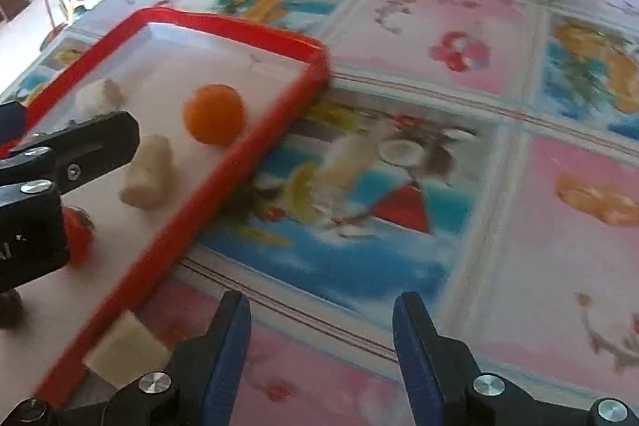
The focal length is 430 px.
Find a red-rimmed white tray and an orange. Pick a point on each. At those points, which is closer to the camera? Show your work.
Red-rimmed white tray: at (163, 54), depth ≈ 31.4 cm
Orange: at (213, 111), depth ≈ 22.4 cm
Compare the depths: 22.4 < 31.4
Closer: orange
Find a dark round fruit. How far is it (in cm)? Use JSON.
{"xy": [0, 312], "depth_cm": 17.7}
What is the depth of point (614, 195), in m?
0.18
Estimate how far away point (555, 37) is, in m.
0.26
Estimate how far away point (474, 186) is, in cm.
20.0
